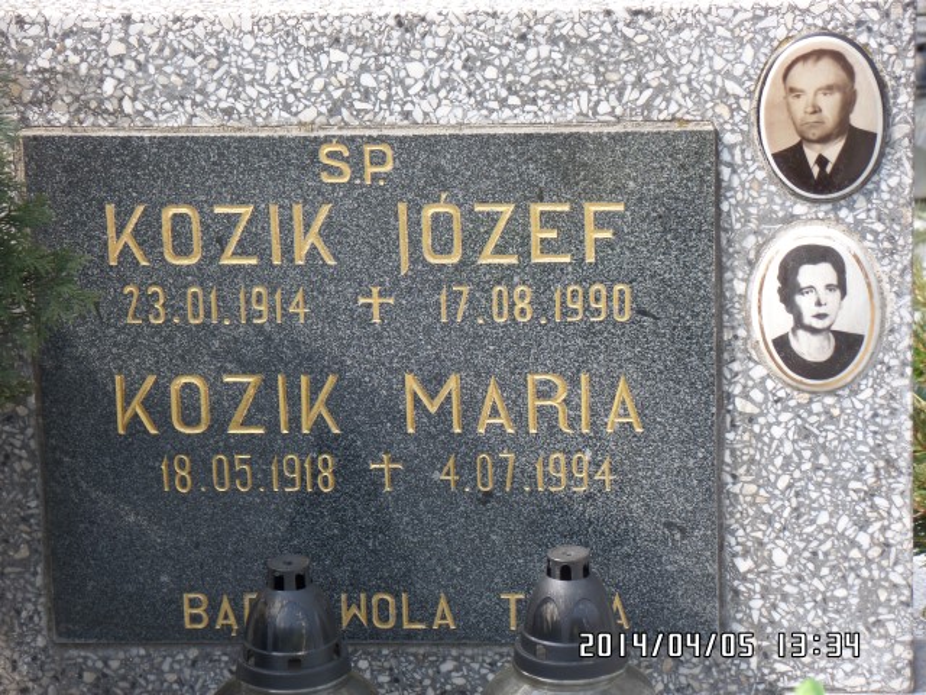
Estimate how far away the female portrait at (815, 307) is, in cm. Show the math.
Opposite edges: (815, 221), (815, 391)
True size ~ 11.9 cm
Size in the image = 391 - 221 = 170 px
Focal length ~ 3770 px
Depth = focal length * true size / size in the image = 3770 * 11.9 / 170 = 263.9 cm
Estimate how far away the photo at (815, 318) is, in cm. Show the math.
Opposite edges: (815, 221), (815, 392)
True size ~ 12.0 cm
Size in the image = 392 - 221 = 171 px
Depth = focal length * true size / size in the image = 3770 * 12.0 / 171 = 264.6 cm
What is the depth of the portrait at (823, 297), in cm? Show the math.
Opposite edges: (816, 221), (814, 392)
True size ~ 11.9 cm
Size in the image = sqrt((816 - 814)**2 + (392 - 221)**2) = 171 px
Depth = focal length * true size / size in the image = 3770 * 11.9 / 171 = 262.4 cm
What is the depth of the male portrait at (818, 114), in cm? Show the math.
Opposite edges: (825, 48), (825, 196)
True size ~ 10.2 cm
Size in the image = 196 - 48 = 148 px
Depth = focal length * true size / size in the image = 3770 * 10.2 / 148 = 259.8 cm
